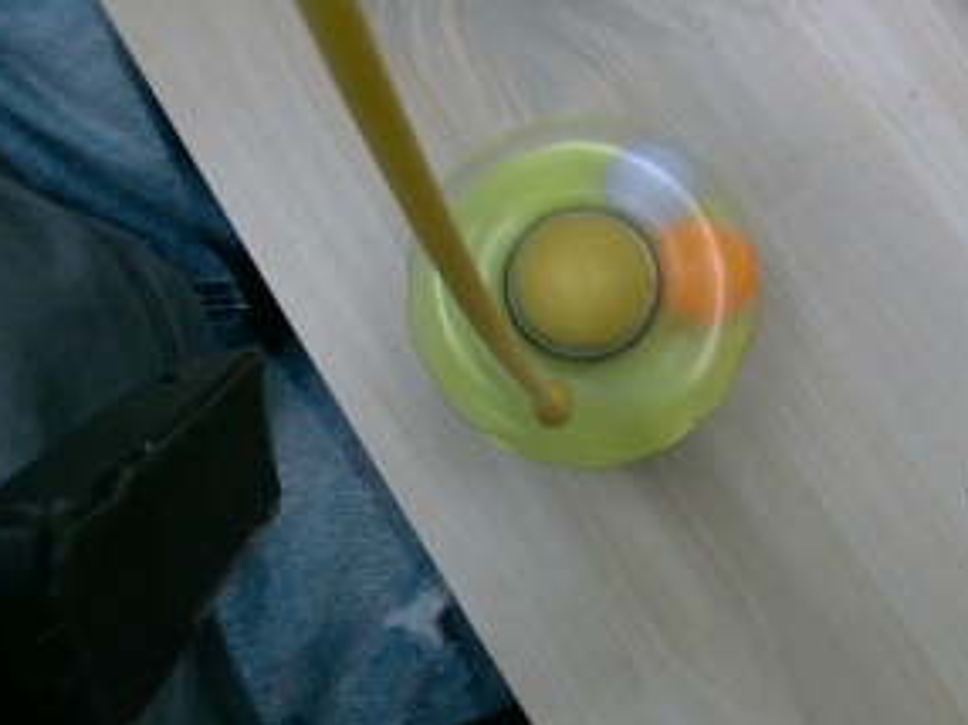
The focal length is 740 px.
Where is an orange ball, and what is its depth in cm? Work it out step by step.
Location: (705, 252)
Edges: (709, 221), (709, 323)
Span in pixels = 323 − 221 = 102 px
Real span ≈ 2.4 cm
Distance from the camera = focal length × real span / span in pixels = 740 × 2.4 / 102 = 17.4 cm
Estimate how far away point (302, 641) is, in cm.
25.6
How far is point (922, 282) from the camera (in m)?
0.221
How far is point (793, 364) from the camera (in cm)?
22.1
